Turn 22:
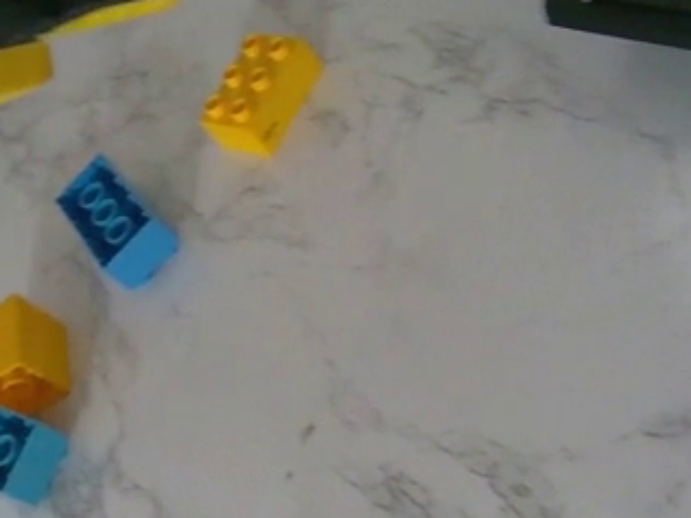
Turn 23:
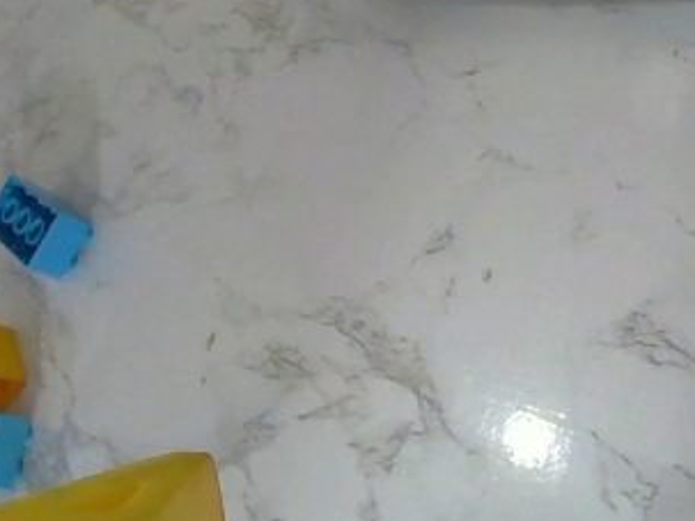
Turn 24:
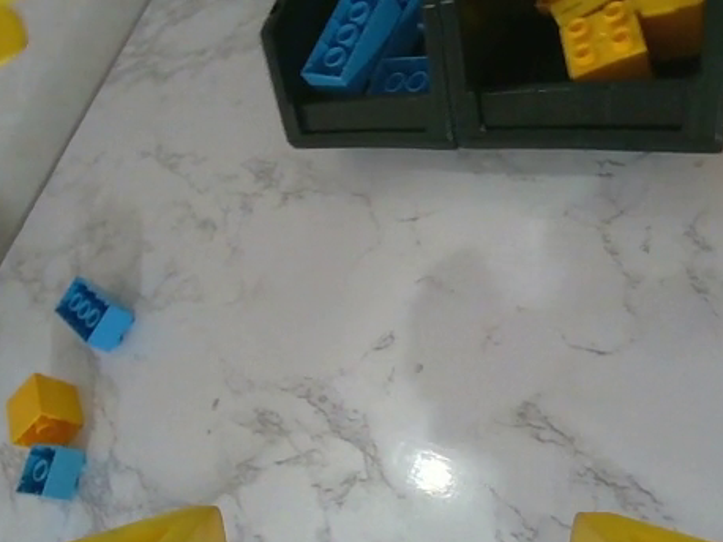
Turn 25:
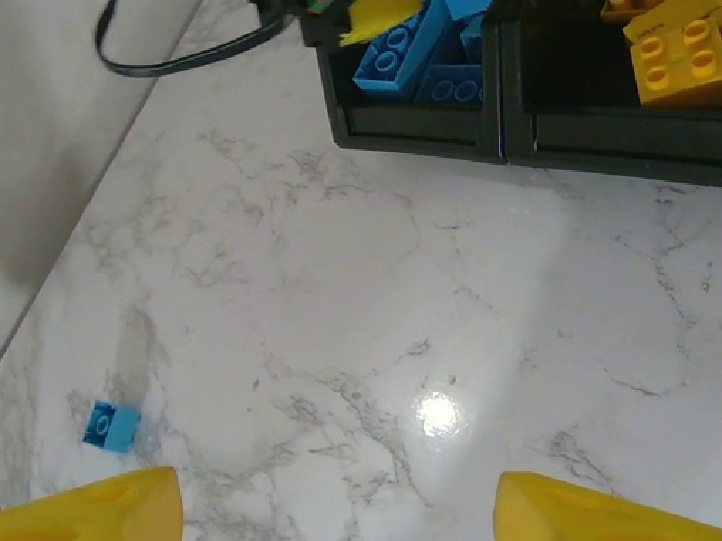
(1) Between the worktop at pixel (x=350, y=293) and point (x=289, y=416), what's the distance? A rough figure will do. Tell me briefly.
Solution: Around 82 mm.
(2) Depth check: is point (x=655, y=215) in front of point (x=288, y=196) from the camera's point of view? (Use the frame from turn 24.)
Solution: Yep.
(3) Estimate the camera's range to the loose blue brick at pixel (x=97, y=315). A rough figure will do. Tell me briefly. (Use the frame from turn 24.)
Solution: Roughly 435 mm from the viewpoint.
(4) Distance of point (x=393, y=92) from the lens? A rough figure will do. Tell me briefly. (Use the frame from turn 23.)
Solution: Roughly 377 mm from the viewpoint.
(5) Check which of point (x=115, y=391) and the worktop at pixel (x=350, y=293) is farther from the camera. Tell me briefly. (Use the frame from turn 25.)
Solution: The more distant is point (x=115, y=391).
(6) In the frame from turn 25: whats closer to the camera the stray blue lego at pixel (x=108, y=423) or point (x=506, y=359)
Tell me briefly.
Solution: Point (x=506, y=359).
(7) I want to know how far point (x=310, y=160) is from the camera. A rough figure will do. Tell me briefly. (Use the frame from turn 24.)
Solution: About 414 mm from the camera.
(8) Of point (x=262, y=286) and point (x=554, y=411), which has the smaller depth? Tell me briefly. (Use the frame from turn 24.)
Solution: Point (x=554, y=411), it seems.
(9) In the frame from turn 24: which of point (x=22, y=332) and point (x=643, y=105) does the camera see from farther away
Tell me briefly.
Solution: My answer is point (x=22, y=332).
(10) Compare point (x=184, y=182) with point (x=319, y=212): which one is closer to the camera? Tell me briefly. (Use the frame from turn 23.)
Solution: Point (x=319, y=212), it seems.
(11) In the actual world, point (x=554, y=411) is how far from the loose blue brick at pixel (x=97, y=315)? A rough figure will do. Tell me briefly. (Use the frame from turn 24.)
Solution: Roughly 321 mm.
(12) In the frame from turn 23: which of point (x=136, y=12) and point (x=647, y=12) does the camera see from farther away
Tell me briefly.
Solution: Probably point (x=136, y=12).
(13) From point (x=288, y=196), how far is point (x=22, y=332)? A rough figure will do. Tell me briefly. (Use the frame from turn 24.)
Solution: Approximately 282 mm.
